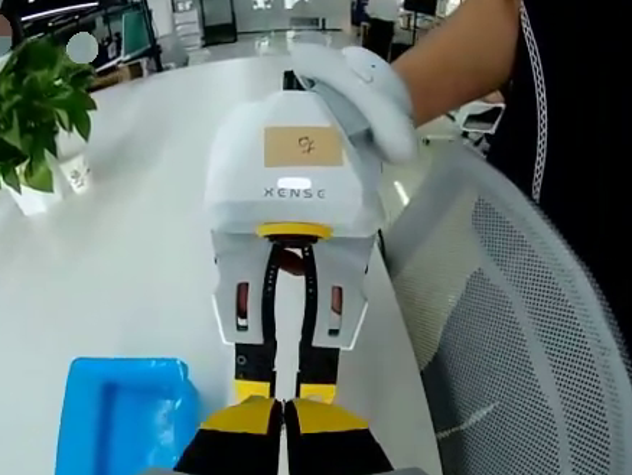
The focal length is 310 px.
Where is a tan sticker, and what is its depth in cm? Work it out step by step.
Pixel: (290, 145)
Edges: (264, 147), (342, 147)
Size in the image = 342 − 264 = 78 px
Actual size ≈ 2.5 cm
Depth = focal length × actual size ÷ size in the image = 310 × 2.5 ÷ 78 = 9.9 cm
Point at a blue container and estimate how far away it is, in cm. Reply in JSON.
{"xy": [129, 415], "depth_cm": 24.0}
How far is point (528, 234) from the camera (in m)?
0.20
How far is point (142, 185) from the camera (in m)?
0.51
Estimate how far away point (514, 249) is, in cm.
22.3
